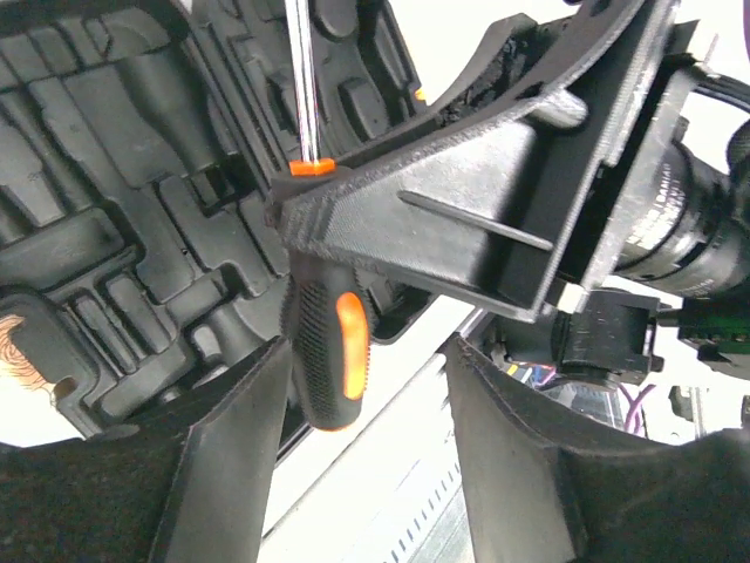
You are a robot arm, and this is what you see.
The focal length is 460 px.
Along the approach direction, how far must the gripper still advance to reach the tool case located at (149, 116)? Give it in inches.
Estimated 5.1 in.
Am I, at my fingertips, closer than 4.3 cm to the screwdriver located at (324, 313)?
yes
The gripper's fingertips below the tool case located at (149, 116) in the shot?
Yes.
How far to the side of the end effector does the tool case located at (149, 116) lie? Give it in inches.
It comes to 4.4 in left.
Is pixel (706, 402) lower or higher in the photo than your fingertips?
Pixel (706, 402) is lower in the photo.
